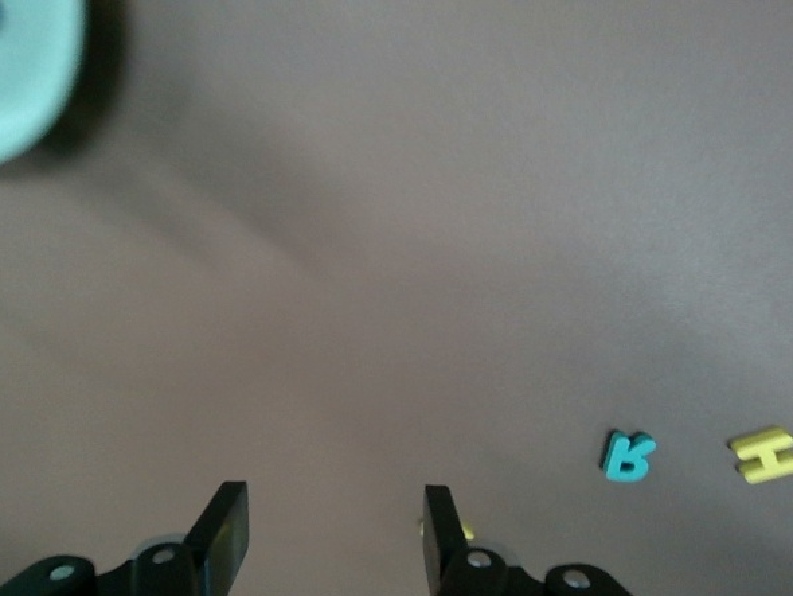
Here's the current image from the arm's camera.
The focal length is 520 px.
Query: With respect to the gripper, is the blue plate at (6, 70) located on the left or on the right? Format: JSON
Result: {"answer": "left"}
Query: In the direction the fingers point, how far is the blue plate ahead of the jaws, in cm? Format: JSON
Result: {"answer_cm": 13.6}
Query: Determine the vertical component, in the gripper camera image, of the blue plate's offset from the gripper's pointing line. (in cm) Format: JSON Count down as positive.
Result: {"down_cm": -19.2}
